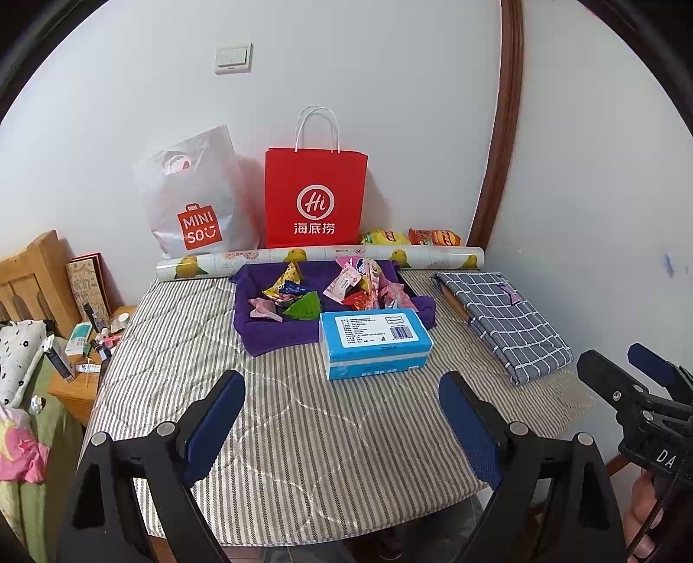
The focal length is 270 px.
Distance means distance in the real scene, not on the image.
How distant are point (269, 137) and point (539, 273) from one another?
828 millimetres

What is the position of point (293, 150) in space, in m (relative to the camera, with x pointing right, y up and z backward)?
(-0.107, 0.329, -0.509)

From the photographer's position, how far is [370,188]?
701 millimetres

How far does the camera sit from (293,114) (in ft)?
1.74

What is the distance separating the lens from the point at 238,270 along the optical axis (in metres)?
0.55

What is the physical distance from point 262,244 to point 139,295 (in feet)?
1.61

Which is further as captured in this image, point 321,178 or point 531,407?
point 321,178

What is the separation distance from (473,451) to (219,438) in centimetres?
9.1

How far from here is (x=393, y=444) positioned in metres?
0.30

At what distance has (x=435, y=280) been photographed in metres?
0.63

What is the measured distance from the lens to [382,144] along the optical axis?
0.63 metres

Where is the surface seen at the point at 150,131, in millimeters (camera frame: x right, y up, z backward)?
(-484, 427, -439)

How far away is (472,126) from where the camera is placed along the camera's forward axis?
2.043 ft

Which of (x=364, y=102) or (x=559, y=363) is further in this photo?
(x=364, y=102)

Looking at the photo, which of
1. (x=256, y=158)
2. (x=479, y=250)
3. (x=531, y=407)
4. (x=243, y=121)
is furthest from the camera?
(x=479, y=250)

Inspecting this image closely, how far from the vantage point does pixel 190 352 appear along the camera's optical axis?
379mm

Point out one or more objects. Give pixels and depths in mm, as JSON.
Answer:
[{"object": "table", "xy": [303, 433], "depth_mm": 299}, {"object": "purple cloth", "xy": [277, 334], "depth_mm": 406}]

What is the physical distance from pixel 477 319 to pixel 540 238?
15.27 inches
